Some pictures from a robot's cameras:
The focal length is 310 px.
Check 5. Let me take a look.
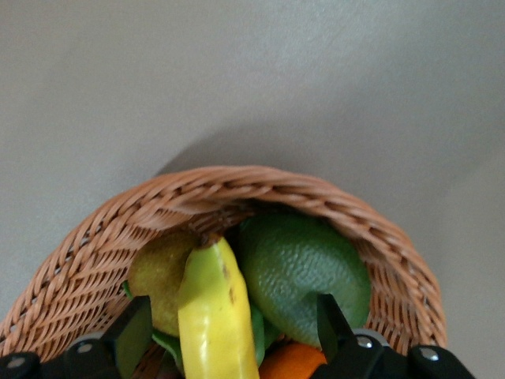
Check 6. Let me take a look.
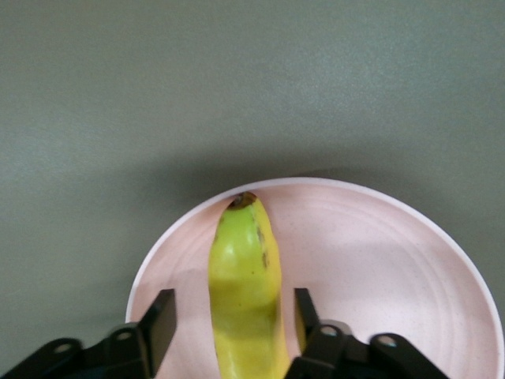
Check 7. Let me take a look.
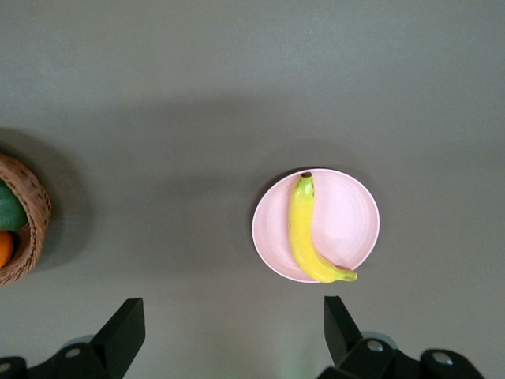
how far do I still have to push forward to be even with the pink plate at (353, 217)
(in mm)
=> 322
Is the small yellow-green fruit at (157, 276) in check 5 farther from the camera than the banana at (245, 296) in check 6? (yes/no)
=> yes
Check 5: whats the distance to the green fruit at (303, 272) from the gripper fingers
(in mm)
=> 41
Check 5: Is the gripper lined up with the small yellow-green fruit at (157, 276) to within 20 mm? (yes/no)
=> no
